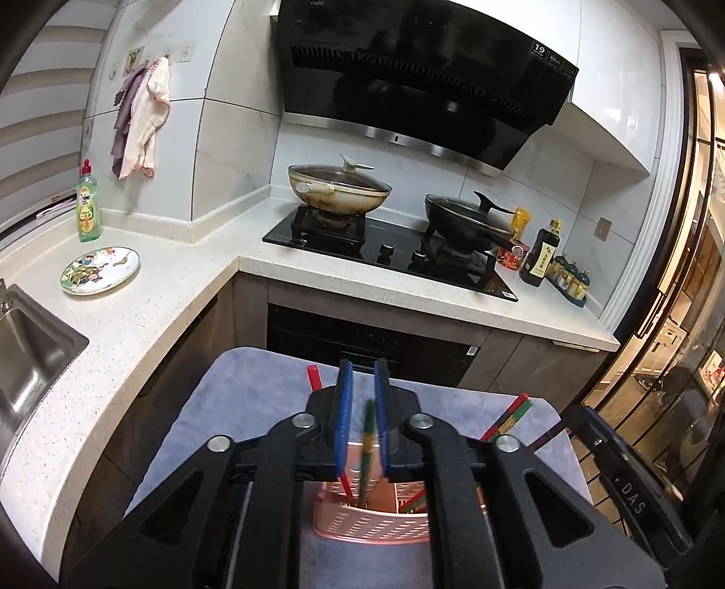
Query: Need depth of the white counter near 135,317 from the camera. In mm, please.
Result: 339 millimeters
Query: What is the distance between the camera and the grey-blue mat near 254,398? In mm, please.
Result: 374 millimeters
Query: Depth of the surface at 509,341 from the viewer? In mm, please.
Result: 716 millimeters
Query: Which is closer to the camera if you compare the surface at 520,112 and the pink perforated utensil basket near 371,528?
Result: the pink perforated utensil basket near 371,528
Query: does the surface at 382,225 sit further than 2000 millimeters away from the lens
(yes/no)
Result: no
Query: Estimate the distance from the camera to the surface at 529,421. In mm, please.
Result: 429 millimeters
